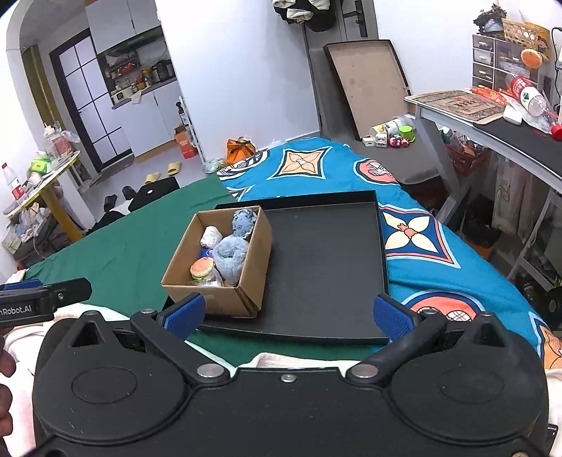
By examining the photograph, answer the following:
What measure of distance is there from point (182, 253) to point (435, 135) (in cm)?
63.4

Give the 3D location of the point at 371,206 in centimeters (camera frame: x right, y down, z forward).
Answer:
(19.5, -6.1, 59.2)

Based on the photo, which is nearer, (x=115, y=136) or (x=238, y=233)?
(x=238, y=233)

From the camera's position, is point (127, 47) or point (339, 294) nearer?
point (339, 294)

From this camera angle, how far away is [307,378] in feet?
0.181

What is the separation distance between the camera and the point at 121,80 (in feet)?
7.462

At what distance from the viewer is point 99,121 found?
97.99 inches

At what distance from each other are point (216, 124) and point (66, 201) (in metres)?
1.283

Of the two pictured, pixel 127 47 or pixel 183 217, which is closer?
pixel 183 217

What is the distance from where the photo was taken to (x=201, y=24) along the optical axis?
3.929 feet

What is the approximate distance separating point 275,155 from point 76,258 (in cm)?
83.7

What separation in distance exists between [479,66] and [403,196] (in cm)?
47.5

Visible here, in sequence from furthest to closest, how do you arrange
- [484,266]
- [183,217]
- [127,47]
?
[127,47]
[183,217]
[484,266]

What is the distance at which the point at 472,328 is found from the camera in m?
0.070

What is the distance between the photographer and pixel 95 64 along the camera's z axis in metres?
2.017

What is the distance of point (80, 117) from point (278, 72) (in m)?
2.718

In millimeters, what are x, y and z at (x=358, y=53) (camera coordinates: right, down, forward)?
(289, -740, 872)

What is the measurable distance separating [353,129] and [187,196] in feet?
2.218

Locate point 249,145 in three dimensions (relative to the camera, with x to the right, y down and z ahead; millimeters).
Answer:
(-261, -580, 1662)

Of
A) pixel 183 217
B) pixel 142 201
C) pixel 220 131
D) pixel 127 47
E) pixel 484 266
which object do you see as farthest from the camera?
pixel 127 47

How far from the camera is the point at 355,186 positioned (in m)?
0.665

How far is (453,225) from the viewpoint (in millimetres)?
814

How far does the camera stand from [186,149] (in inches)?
88.22
